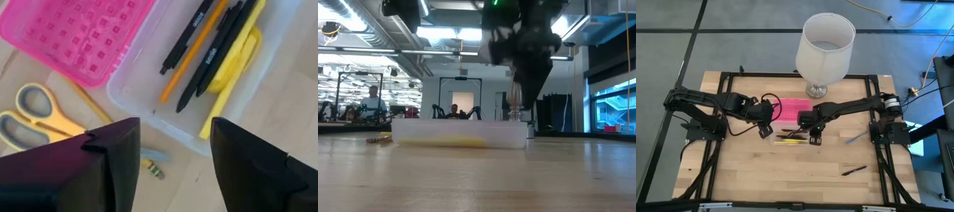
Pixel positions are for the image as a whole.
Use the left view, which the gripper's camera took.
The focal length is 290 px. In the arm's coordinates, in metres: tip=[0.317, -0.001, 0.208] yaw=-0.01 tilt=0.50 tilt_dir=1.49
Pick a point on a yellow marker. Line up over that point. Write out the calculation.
Yellow marker: at (239, 63)
Spot straight below the gripper: (142, 126)
Gap right in the image ≈ 0.109 m
Gap up in the image ≈ 0.069 m
Image right, in the arm's axes = (cos(yaw), sin(yaw)) = (cos(-0.01), sin(-0.01)) = (1.000, -0.010)
Image up, in the arm's axes = (-sin(yaw), cos(yaw)) = (0.010, 1.000)
Move = gap right × image right + gap up × image up = 0.109 × (1.000, -0.010) + 0.069 × (0.010, 1.000) = (0.110, 0.068) m
Target = tip + move = (0.317, -0.001) + (0.110, 0.068) = (0.427, 0.067) m
Distance to move = √(0.110² + 0.068²) = 0.129 m
Lined up already (within 0.02 m)? 0.129 ≥ 0.02, so no
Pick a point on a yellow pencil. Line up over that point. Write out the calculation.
Yellow pencil: at (195, 49)
Spot straight below the gripper: (142, 126)
Gap right in the image ≈ 0.059 m
Gap up in the image ≈ 0.085 m
Image right, in the arm's axes = (cos(yaw), sin(yaw)) = (cos(-0.01), sin(-0.01)) = (1.000, -0.010)
Image up, in the arm's axes = (-sin(yaw), cos(yaw)) = (0.010, 1.000)
Move = gap right × image right + gap up × image up = 0.059 × (1.000, -0.010) + 0.085 × (0.010, 1.000) = (0.060, 0.084) m
Target = tip + move = (0.317, -0.001) + (0.060, 0.084) = (0.377, 0.083) m
Distance to move = √(0.060² + 0.084²) = 0.103 m
Lined up already (within 0.02 m)? 0.103 ≥ 0.02, so no
